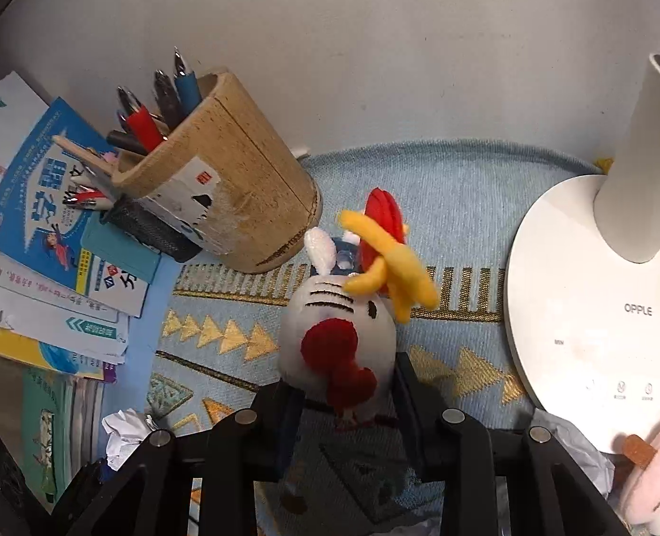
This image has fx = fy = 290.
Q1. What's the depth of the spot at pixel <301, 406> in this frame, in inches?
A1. Looks like 3.6in.

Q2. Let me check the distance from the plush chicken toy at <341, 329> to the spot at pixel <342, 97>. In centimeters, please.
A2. It comes to 13.3cm.

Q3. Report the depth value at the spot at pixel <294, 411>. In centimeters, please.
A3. I'd say 8.5cm.

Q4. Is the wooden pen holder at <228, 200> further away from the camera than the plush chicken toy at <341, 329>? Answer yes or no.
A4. yes

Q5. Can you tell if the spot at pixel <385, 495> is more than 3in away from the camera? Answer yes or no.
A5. yes

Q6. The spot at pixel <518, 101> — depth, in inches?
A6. Roughly 4.4in.

